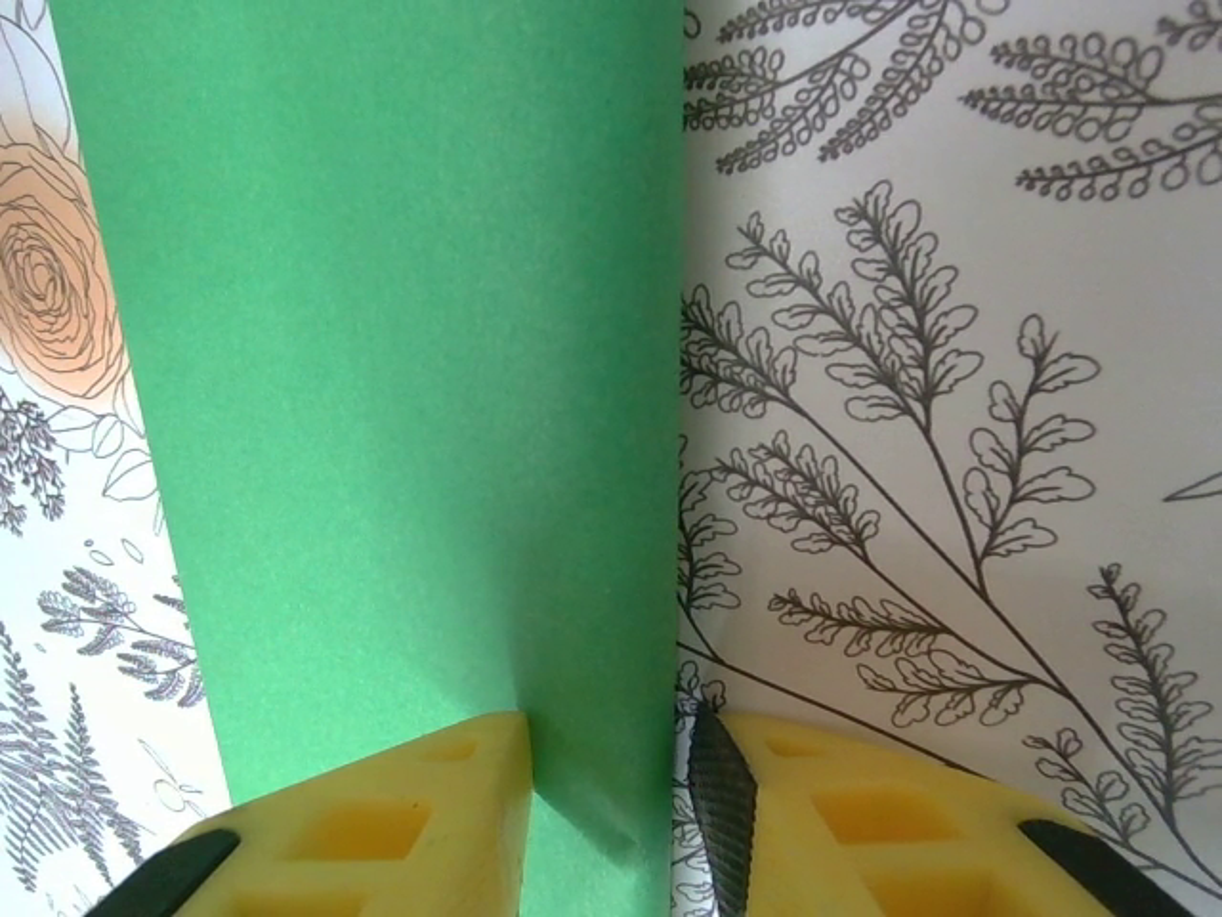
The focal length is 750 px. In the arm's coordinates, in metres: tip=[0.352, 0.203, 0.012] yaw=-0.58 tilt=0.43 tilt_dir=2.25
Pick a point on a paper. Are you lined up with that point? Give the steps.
Paper: at (382, 381)
Going straight down, the gripper lands at: (626, 742)
Error right in the image ≈ -0.028 m
Error up in the image ≈ 0.045 m
Image right, in the arm's axes = (cos(yaw), sin(yaw)) = (cos(-0.58), sin(-0.58)) = (0.836, -0.548)
Image up, in the arm's axes = (-sin(yaw), cos(yaw)) = (0.548, 0.836)
Move = error right × image right + error up × image up = -0.028 × (0.836, -0.548) + 0.045 × (0.548, 0.836) = (0.001, 0.053) m
Goal = tip + move = (0.352, 0.203) + (0.001, 0.053) = (0.353, 0.256) m
Length of the move = √(0.001² + 0.053²) = 0.053 m
Lined up (within 0.02 m)? 0.053 ≥ 0.02, so no
